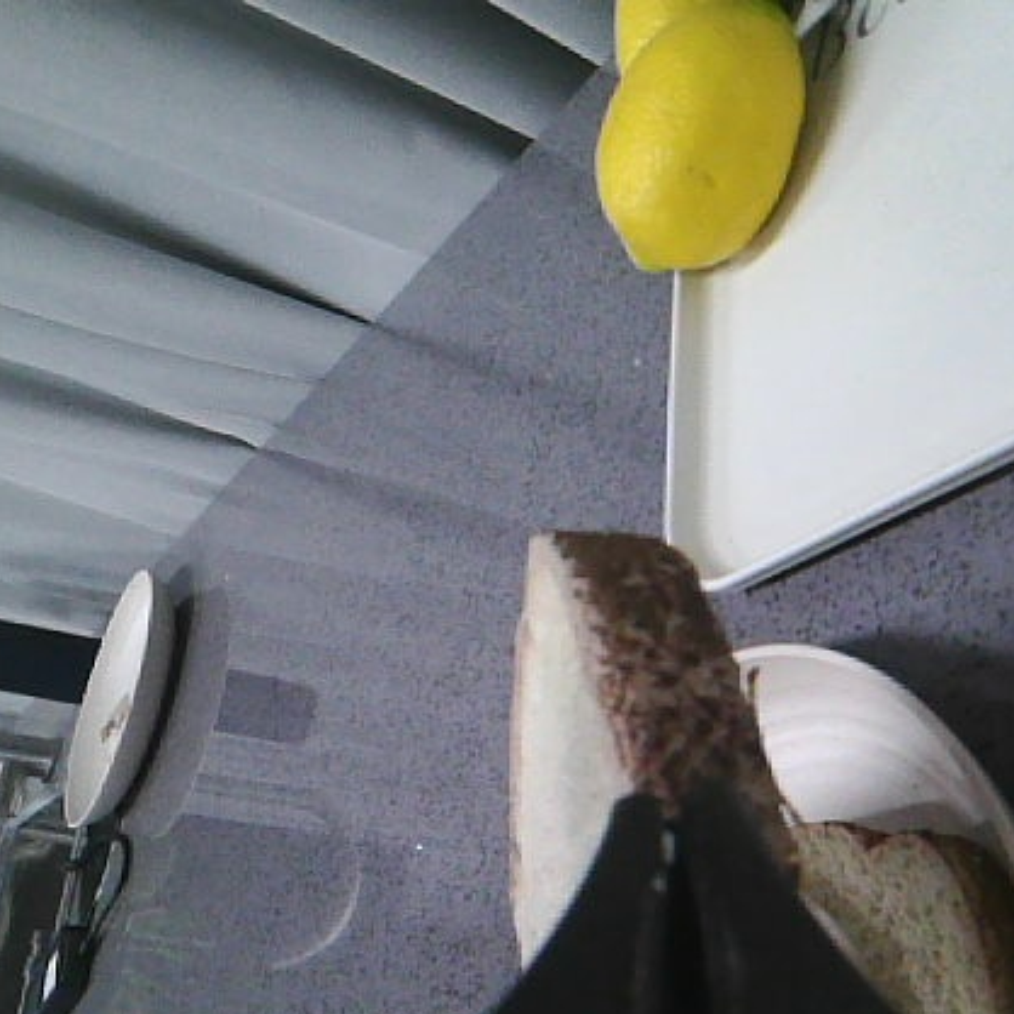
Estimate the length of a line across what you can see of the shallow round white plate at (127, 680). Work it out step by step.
True size ≈ 19.9 cm
Opposite edges: (86, 822), (157, 583)
Apparent size = √((157 − 86)² + (822 − 583)²) = 249 px
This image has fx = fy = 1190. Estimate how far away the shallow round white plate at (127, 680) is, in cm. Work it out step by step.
Depth = focal length × true size ÷ apparent size = 1190 × 19.9 ÷ 249 = 95.1 cm
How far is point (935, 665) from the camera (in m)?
0.290
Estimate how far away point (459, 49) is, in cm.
60.4
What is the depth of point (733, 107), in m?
0.369
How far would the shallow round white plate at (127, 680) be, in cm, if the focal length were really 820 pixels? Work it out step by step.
Depth = focal length × true size ÷ apparent size = 820 × 19.9 ÷ 249 = 65.5 cm
